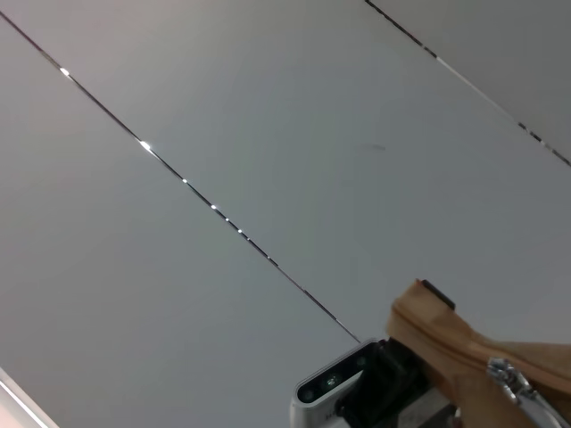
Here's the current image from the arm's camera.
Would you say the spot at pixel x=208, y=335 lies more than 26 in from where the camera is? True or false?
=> true
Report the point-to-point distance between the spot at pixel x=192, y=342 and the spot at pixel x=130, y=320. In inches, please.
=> approx. 3.9 in
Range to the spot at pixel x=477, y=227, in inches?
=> approx. 32.2 in
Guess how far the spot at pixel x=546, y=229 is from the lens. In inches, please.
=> approx. 32.1 in
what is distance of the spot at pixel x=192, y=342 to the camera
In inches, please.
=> approx. 32.2 in
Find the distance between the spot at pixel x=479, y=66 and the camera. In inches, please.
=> approx. 32.1 in
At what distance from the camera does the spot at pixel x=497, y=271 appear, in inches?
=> approx. 31.9 in
